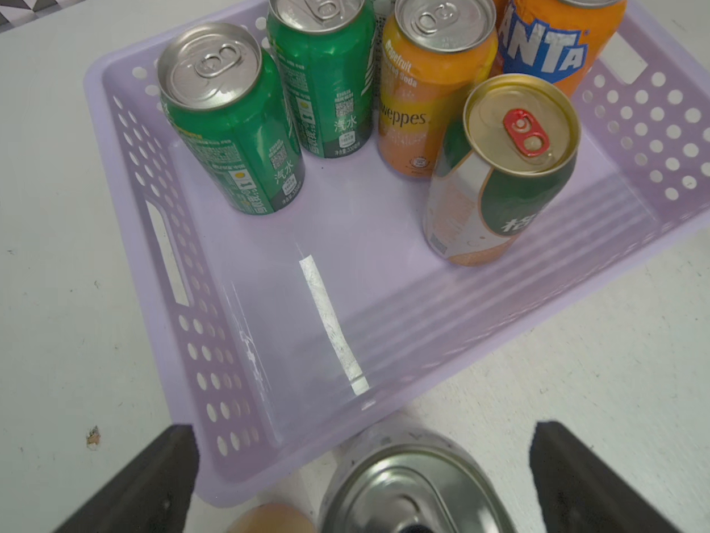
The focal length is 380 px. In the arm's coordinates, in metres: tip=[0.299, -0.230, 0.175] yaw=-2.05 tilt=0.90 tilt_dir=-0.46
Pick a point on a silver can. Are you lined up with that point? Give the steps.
Silver can: at (411, 490)
Going straight down, the gripper lands at: (355, 417)
Offset right in the picture ≈ 0.018 m
Offset up in the picture ≈ -0.014 m
Picture right, in the arm's axes = (cos(yaw), sin(yaw)) = (cos(-2.05), sin(-2.05)) = (-0.461, -0.887)
Picture up, in the arm's axes = (-sin(yaw), cos(yaw)) = (0.887, -0.461)
Move = offset right × picture right + offset up × picture up = 0.018 × (-0.461, -0.887) + (-0.014) × (0.887, -0.461) = (-0.021, -0.010) m
New position = tip + move = (0.299, -0.230) + (-0.021, -0.010) = (0.278, -0.240) m
Distance to move = √((-0.021)² + (-0.010)²) = 0.023 m
Lined up (within 0.02 m)? 0.023 ≥ 0.02, so no
